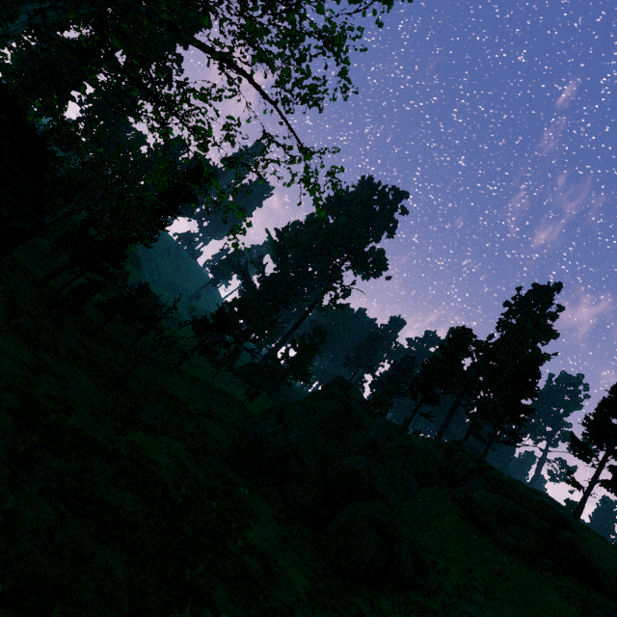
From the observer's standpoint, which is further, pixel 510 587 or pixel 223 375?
pixel 223 375

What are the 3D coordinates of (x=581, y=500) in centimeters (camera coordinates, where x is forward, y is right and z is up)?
(2491, 2207, -1553)

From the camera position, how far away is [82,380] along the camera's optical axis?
15.8 m

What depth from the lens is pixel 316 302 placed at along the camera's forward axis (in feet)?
228

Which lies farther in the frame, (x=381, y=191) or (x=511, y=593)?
(x=381, y=191)

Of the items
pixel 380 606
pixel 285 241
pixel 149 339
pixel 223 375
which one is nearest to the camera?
pixel 380 606

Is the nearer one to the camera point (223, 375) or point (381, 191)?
point (223, 375)

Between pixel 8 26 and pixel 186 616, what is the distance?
12709mm

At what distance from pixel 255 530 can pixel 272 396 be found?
1788 inches

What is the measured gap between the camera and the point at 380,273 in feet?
224

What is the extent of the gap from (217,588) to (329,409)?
24049mm

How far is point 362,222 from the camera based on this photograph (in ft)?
254

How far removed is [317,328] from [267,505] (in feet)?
143

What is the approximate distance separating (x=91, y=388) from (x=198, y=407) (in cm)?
1217

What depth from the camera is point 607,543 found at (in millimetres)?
20906

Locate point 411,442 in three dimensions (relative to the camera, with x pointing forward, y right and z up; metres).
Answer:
(30.41, 10.12, -13.26)

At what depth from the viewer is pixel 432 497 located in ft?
78.6

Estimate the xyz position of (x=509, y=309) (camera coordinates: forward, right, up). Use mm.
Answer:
(53781, 35042, -252)

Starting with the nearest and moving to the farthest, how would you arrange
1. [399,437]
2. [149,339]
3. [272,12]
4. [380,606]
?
[272,12] < [380,606] < [399,437] < [149,339]

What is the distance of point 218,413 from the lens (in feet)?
96.0

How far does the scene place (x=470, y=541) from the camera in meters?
20.1

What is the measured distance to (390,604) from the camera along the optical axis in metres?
13.1

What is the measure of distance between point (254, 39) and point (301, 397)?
64.5 meters
